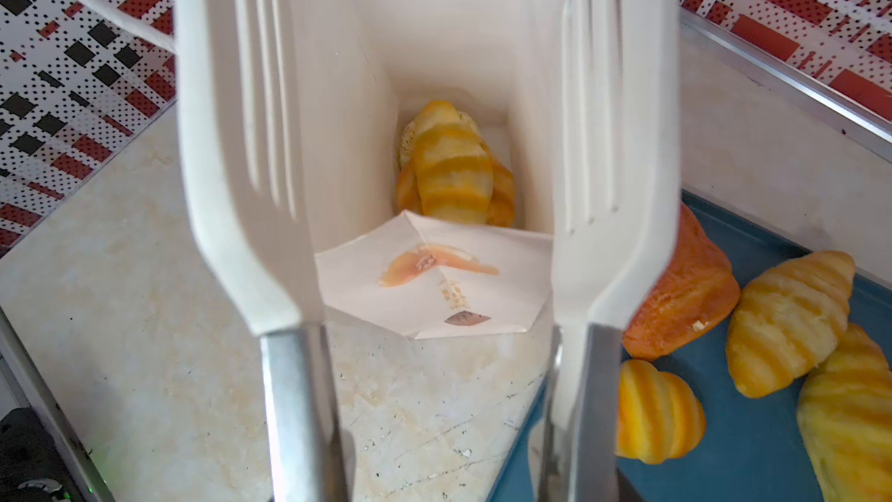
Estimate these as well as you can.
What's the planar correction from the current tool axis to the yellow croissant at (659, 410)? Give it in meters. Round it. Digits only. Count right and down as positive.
+0.16, +0.15
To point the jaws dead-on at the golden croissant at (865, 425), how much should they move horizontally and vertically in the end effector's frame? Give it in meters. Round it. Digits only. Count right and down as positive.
+0.29, +0.15
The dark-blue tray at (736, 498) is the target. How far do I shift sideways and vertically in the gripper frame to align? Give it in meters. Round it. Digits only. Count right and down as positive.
+0.22, +0.23
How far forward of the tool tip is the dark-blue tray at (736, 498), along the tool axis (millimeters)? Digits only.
128
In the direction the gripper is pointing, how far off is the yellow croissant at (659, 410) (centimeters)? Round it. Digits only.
14
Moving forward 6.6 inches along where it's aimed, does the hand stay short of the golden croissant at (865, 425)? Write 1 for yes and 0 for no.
0
